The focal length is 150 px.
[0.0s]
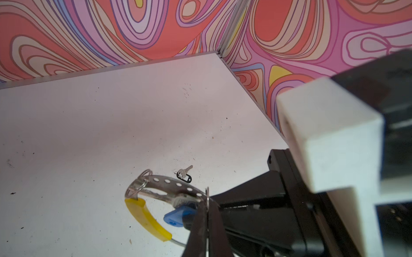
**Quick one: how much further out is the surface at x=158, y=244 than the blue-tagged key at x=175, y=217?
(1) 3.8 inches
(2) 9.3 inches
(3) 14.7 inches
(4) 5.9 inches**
(2) 9.3 inches

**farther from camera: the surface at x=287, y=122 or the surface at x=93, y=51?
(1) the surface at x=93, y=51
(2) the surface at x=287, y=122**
(1) the surface at x=93, y=51

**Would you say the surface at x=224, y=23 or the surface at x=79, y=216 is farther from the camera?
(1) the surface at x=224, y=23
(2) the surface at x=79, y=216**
(1) the surface at x=224, y=23

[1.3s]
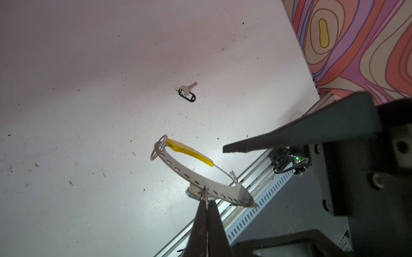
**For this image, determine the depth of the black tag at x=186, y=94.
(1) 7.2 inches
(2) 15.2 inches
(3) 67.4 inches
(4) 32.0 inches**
(2) 15.2 inches

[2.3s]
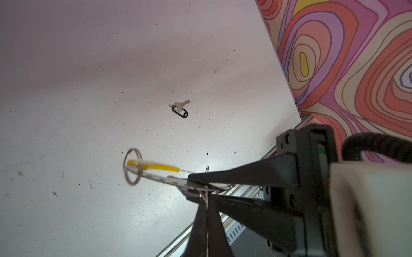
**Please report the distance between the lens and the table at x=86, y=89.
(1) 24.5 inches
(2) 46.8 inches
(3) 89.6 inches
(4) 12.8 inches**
(4) 12.8 inches

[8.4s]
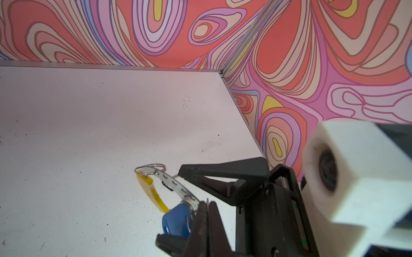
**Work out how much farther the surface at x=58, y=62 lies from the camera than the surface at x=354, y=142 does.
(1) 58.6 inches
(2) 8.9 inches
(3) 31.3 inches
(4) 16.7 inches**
(4) 16.7 inches

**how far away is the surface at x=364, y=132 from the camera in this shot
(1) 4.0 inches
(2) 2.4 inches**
(2) 2.4 inches

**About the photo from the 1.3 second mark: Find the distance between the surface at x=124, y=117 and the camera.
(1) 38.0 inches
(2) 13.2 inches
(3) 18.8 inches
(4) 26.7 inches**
(2) 13.2 inches

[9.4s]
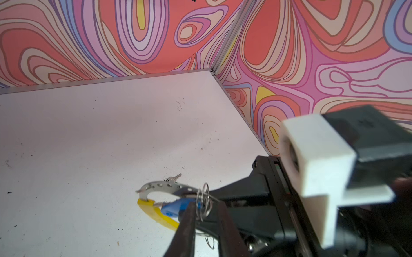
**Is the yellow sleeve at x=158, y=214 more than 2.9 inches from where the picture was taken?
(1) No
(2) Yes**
(2) Yes

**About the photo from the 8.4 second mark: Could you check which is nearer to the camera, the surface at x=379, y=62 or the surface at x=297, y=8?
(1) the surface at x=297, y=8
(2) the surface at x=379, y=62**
(2) the surface at x=379, y=62

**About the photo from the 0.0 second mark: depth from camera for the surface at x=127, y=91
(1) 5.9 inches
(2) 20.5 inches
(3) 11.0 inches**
(2) 20.5 inches

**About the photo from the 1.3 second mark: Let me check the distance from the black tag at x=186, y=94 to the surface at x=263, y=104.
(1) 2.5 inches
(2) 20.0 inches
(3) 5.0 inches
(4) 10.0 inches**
(4) 10.0 inches

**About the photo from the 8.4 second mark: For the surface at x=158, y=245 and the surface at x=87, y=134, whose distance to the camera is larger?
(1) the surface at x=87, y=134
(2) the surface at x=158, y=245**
(1) the surface at x=87, y=134

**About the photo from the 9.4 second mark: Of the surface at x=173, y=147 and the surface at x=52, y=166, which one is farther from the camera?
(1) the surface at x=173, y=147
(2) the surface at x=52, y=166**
(1) the surface at x=173, y=147

